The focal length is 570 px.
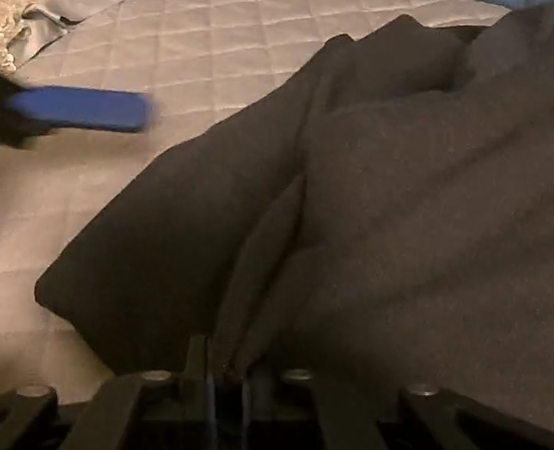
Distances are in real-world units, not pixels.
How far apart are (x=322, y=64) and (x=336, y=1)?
150 millimetres

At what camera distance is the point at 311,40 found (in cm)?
44.4

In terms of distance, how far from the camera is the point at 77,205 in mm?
336

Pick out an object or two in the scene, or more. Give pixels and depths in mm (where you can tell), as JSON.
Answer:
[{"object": "dark garment", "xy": [490, 172]}, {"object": "quilted bedspread", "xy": [222, 34], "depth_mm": 467}]

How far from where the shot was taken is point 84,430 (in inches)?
3.04

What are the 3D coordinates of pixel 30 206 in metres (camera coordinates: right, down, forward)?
(-0.156, -0.011, 0.341)

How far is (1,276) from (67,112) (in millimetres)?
130

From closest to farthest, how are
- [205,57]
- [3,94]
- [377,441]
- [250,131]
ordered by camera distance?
[377,441]
[3,94]
[250,131]
[205,57]

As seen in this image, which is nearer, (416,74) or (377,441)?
(377,441)

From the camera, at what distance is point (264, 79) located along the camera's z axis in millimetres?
411

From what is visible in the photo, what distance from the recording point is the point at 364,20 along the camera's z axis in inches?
18.11

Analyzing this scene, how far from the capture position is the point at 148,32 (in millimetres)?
488

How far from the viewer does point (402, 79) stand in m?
0.333

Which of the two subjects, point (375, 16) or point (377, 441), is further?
point (375, 16)

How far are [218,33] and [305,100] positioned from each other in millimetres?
172

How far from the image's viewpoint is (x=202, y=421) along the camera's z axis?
0.093m

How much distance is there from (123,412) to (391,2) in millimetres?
472

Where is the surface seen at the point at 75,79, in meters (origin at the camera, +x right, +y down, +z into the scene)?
(-0.166, -0.122, 0.446)
